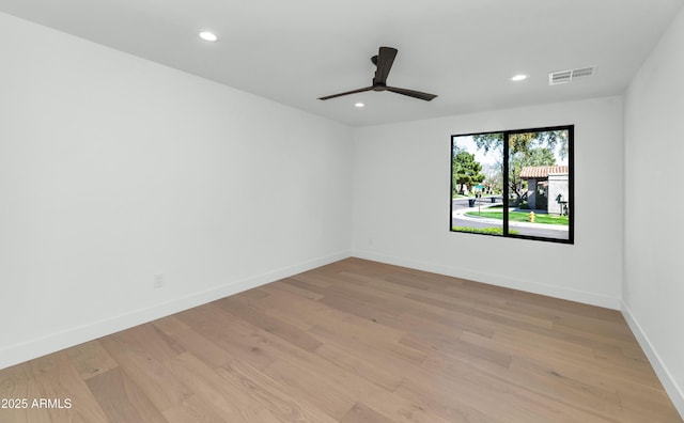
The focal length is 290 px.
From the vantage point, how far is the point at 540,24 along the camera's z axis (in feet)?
6.48

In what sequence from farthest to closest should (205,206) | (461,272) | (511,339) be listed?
(461,272)
(205,206)
(511,339)

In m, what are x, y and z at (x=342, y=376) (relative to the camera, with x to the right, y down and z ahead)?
(0.00, 1.17, 2.06)

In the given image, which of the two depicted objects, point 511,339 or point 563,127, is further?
point 563,127

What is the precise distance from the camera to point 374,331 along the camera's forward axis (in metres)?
2.72

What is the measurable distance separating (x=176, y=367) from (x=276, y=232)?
216cm

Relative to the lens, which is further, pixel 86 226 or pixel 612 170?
pixel 612 170

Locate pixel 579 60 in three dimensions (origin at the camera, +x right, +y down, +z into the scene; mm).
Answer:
(2027, -1289, 2482)

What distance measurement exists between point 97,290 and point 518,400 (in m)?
3.32

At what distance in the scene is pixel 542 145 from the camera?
3812 mm

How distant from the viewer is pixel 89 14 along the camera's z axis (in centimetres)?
200

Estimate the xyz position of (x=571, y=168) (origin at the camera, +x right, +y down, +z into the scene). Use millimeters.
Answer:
(2841, -536, 3609)

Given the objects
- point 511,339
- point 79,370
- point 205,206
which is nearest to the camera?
point 79,370

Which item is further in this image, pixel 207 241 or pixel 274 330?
pixel 207 241

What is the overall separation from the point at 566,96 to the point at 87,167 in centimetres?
494

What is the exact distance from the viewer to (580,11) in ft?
5.99

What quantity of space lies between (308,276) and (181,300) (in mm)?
1753

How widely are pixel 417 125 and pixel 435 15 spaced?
116 inches

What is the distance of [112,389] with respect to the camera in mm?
1888

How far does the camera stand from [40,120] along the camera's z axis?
218 centimetres

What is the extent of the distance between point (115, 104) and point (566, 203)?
5.02 m

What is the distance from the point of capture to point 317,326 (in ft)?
9.20

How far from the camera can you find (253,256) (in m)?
3.80
